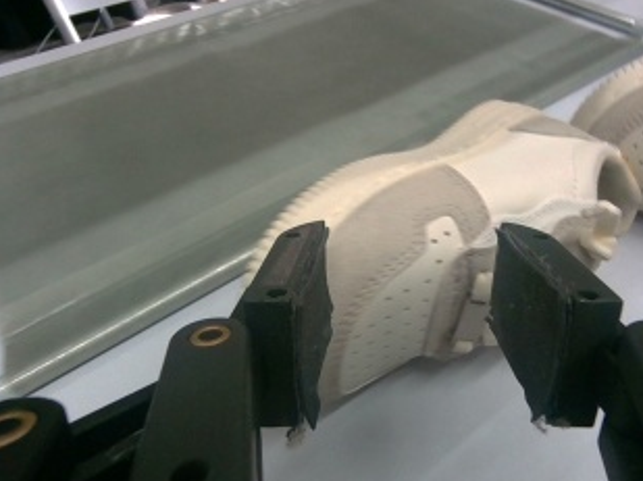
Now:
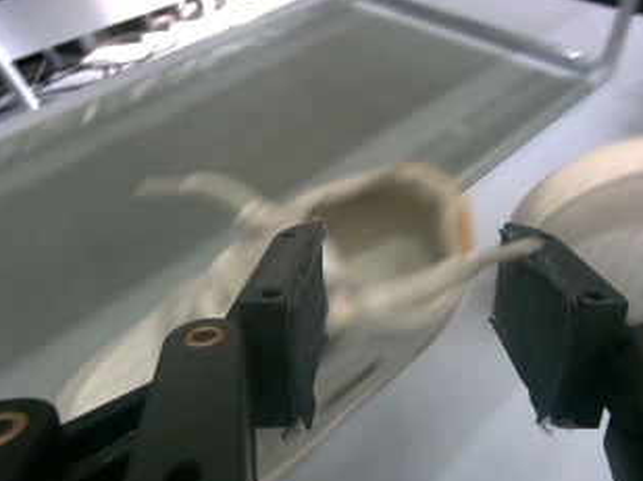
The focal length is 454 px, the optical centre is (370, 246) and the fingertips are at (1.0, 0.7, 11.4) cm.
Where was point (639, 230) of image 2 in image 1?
out of view
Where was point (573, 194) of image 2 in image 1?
[631, 89]
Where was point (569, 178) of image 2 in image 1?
[627, 78]
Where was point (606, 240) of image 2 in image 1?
out of view
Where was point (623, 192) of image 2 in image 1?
out of view
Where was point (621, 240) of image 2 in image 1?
out of view
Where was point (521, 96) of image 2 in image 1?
[579, 50]
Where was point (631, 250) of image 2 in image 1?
out of view
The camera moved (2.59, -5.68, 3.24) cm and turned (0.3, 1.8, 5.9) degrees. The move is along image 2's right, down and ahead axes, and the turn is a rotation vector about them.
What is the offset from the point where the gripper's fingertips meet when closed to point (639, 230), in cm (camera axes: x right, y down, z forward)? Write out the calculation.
Same point in image 1: out of view, so can't triangulate
Estimated depth ≈ 15.0 cm
Right of the camera = (x - centre x) × depth / focal length = (639 - 370) × 15.0 / 454 = 8.9 cm
Down from the camera = (y - centre y) × depth / focal length = (230 - 246) × 15.0 / 454 = -0.5 cm
From the fingertips = (right, down, depth) - fingertips = (8.9, -0.5, 15.0) - (1.0, 0.7, 11.4) = (7.9, -1.2, 3.6) cm
Would the fingertips close on that exact spot? no
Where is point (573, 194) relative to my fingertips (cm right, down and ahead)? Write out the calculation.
Same point in image 1: (631, 89)
Lens distortion: small
With the camera's turn undone = (631, 89) rotated by (-0.3, -1.8, -5.9) degrees = (595, 69)
Parallax in y = 69 - 194 = -125 px
Pixels from centre = 69 - 246 = -177 px
Depth = (focal length × move down - pixels from centre × move ahead) / parallax = (454 × (-5.68) - (-177) × 3.24) / (-125) = (-2578.72 - (-573.48)) / (-125) = -2005.24 / (-125) = 16.0 cm
Right of the camera = (x - centre x) × depth / focal length = (573 - 370) × 16.0 / 454 = 7.2 cm
Down from the camera = (y - centre y) × depth / focal length = (194 - 246) × 16.0 / 454 = -1.8 cm
From the fingertips = (right, down, depth) - fingertips = (7.2, -1.8, 16.0) - (1.0, 0.7, 11.4) = (6.2, -2.5, 4.6) cm
Would the fingertips close on that exact spot? no
